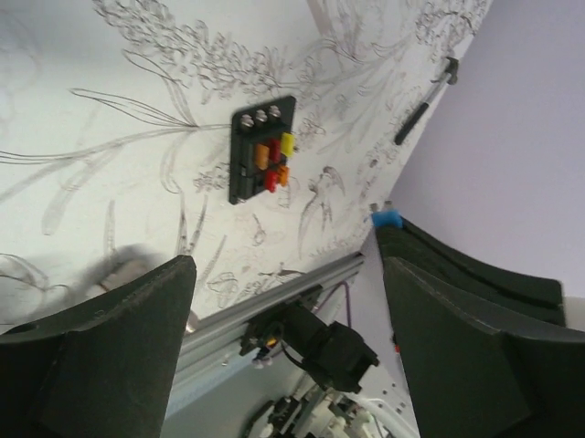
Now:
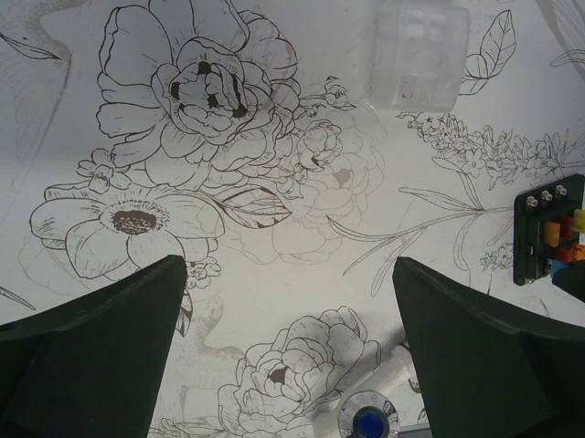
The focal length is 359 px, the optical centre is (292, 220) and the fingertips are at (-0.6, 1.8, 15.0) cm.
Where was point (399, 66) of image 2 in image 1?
out of view
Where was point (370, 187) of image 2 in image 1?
[16, 82]
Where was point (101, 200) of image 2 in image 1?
out of view
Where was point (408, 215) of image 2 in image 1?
[92, 129]
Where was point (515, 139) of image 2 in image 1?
[233, 46]
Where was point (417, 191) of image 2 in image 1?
[103, 96]
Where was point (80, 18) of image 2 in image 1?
out of view
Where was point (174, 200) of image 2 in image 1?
out of view
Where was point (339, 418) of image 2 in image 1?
out of view
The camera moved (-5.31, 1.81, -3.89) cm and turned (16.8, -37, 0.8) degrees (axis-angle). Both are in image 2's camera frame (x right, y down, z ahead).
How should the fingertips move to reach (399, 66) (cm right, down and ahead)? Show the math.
Same point in image 1: out of view, so can't triangulate
Depth ≈ 22.3 cm
Right of the camera = (x - centre x) × depth / focal length = (399 - 292) × 22.3 / 359 = 6.6 cm
Down from the camera = (y - centre y) × depth / focal length = (66 - 220) × 22.3 / 359 = -9.6 cm
From the fingertips = (right, down, depth) - fingertips = (6.6, -9.6, 22.3) - (-0.6, 1.8, 15.0) = (7.2, -11.4, 7.3) cm
Is that point where the fingertips would close? no
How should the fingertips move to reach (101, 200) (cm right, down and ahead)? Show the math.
Same point in image 1: out of view, so can't triangulate
Depth ≈ 19.4 cm
Right of the camera = (x - centre x) × depth / focal length = (101 - 292) × 19.4 / 359 = -10.3 cm
Down from the camera = (y - centre y) × depth / focal length = (200 - 220) × 19.4 / 359 = -1.1 cm
From the fingertips = (right, down, depth) - fingertips = (-10.3, -1.1, 19.4) - (-0.6, 1.8, 15.0) = (-9.7, -2.9, 4.4) cm
Is that point where the fingertips would close? no
